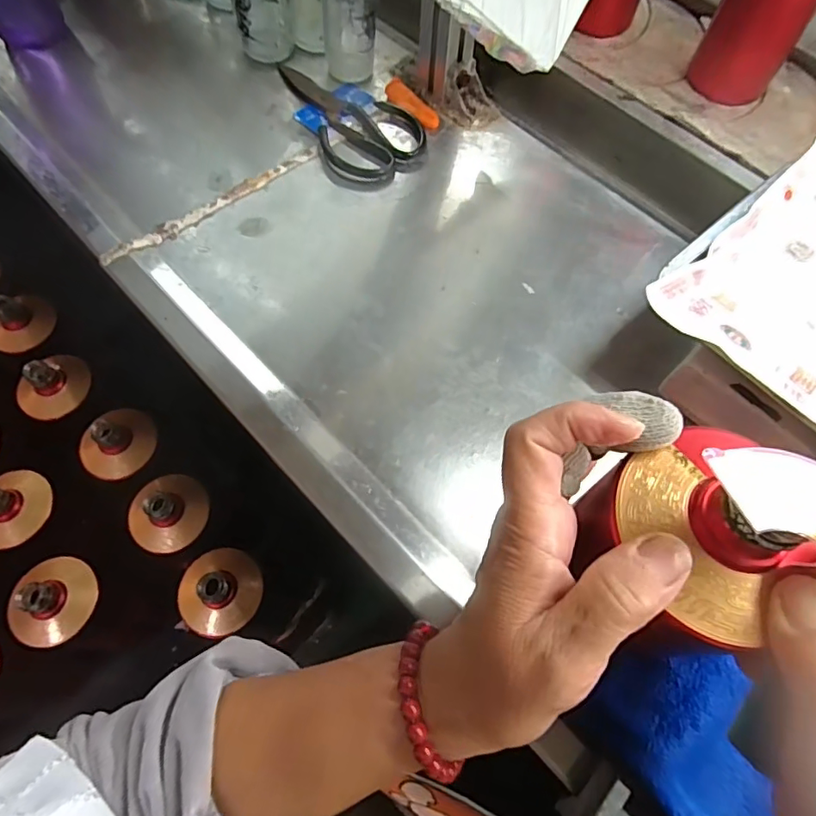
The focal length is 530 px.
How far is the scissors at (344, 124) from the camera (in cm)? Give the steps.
Edge pixels: (281, 78), (425, 132)
Real size across the line of sight ≈ 16.2 cm
Size in the image = √((425 - 281)² + (132 - 78)²) = 154 px
Distance = focal length × real size / size in the image = 530 × 16.2 / 154 = 55.8 cm
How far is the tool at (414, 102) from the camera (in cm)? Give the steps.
Edge pixels: (387, 84), (437, 129)
Real size across the line of sight ≈ 7.3 cm
Size in the image = √((437 - 387)² + (129 - 84)²) = 67 px
Distance = focal length × real size / size in the image = 530 × 7.3 / 67 = 57.7 cm
